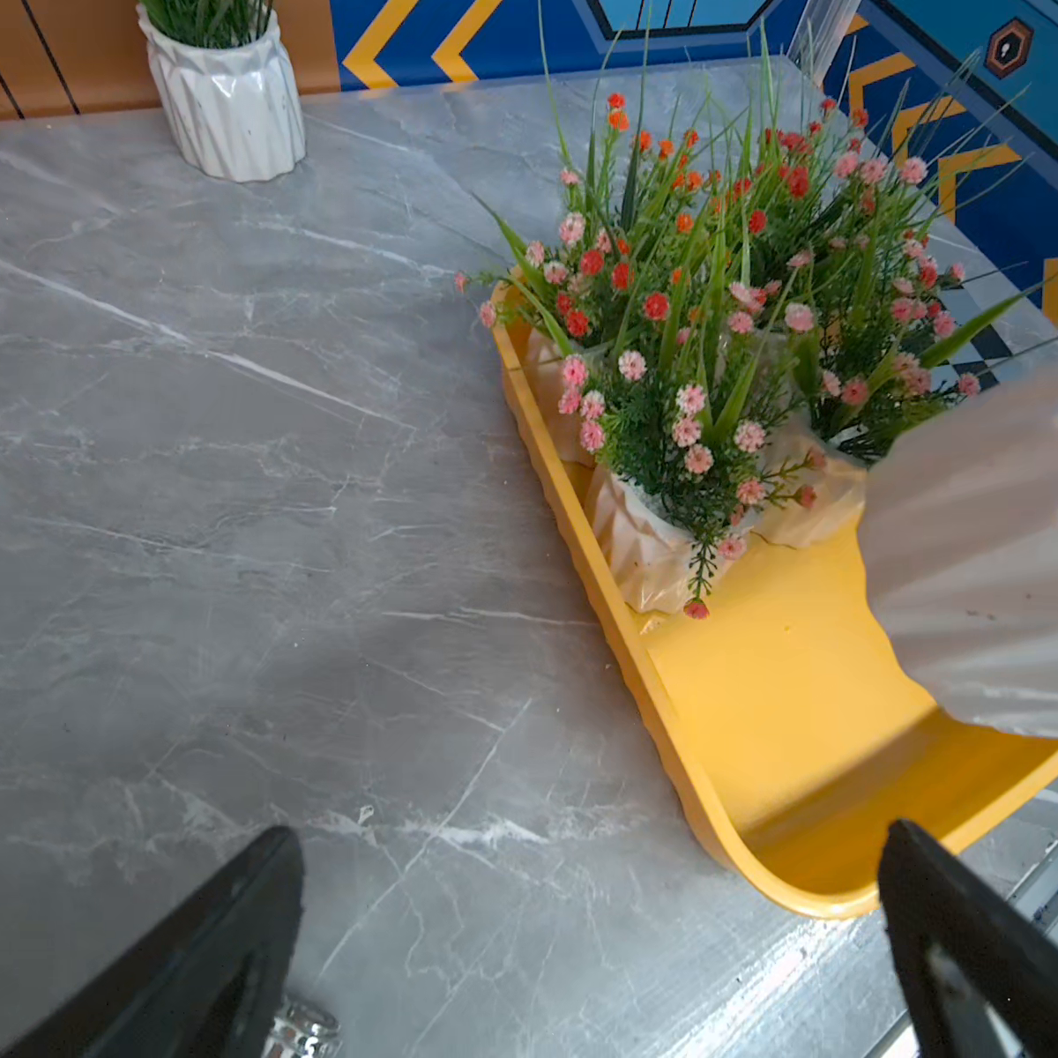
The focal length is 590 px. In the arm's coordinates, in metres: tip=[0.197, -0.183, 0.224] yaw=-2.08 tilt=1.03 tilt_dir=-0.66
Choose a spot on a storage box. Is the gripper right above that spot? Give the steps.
Storage box: pixel (773, 725)
Spot straight below the gripper: (488, 884)
Error right in the image: about 0.151 m
Error up in the image: about 0.072 m
Image right, in the arm's axes = (cos(yaw), sin(yaw)) = (cos(-2.08), sin(-2.08)) = (-0.487, -0.873)
Image up, in the arm's axes = (-sin(yaw), cos(yaw)) = (0.873, -0.487)
Move = error right * image right + error up * image up = 0.151 * (-0.487, -0.873) + 0.072 * (0.873, -0.487) = (-0.011, -0.167) m
Goal = tip + move = (0.197, -0.183) + (-0.011, -0.167) = (0.186, -0.350) m
Length of the move = sqrt((-0.011)^2 + (-0.167)^2) = 0.167 m
Lined up (within 0.02 m)? 0.167 >= 0.02, so no
